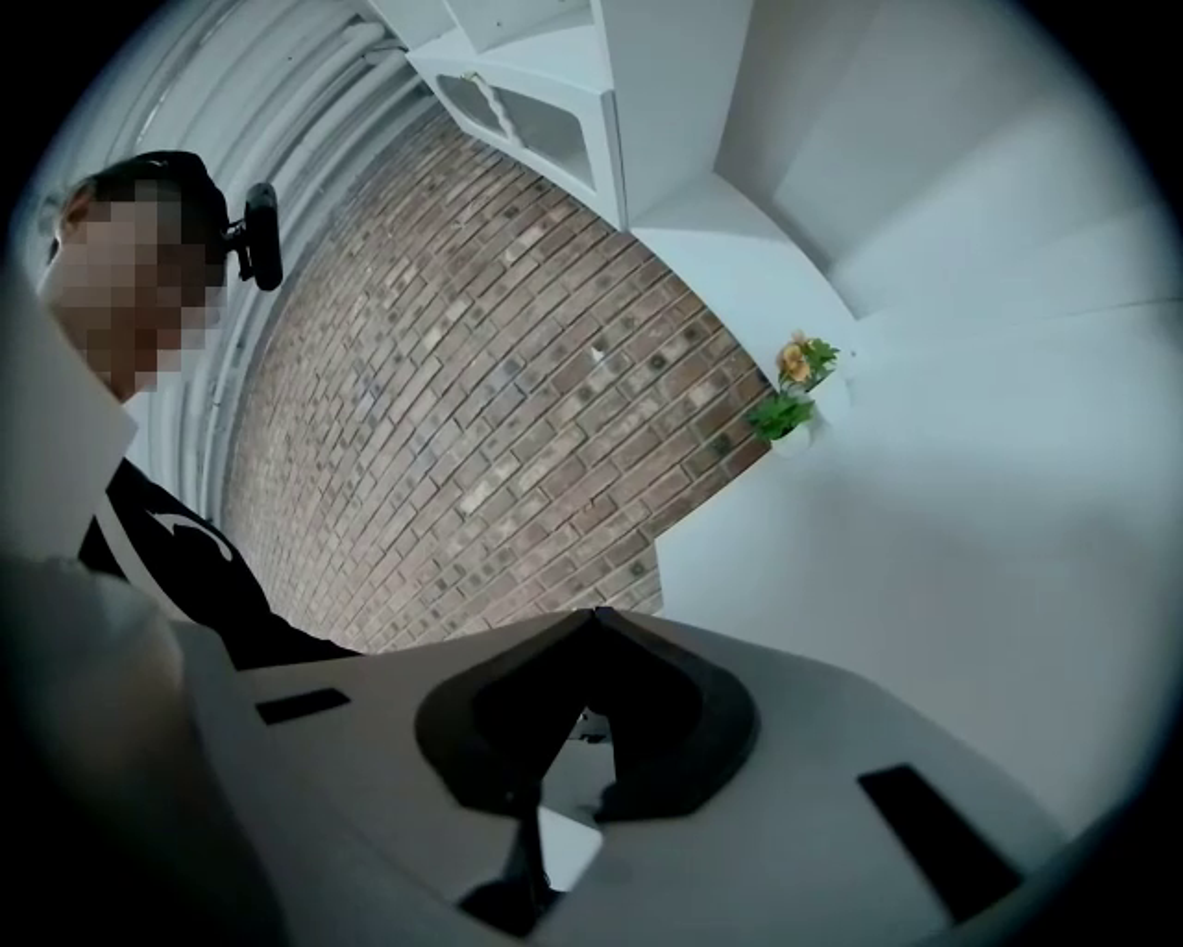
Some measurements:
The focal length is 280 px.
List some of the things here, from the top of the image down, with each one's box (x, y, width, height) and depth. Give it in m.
1. potted plant: [776, 331, 74, 93], 0.349 m
2. potted plant: [747, 387, 66, 70], 0.356 m

